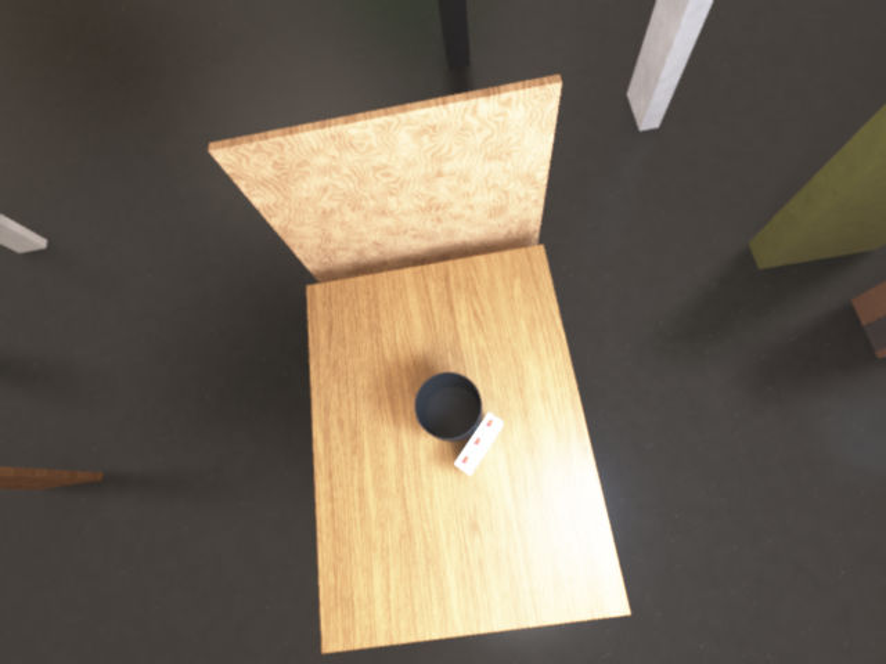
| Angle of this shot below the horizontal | 70° |
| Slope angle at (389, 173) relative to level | 90° |
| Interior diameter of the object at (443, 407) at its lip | 152 mm |
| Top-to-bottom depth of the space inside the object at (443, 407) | 113 mm |
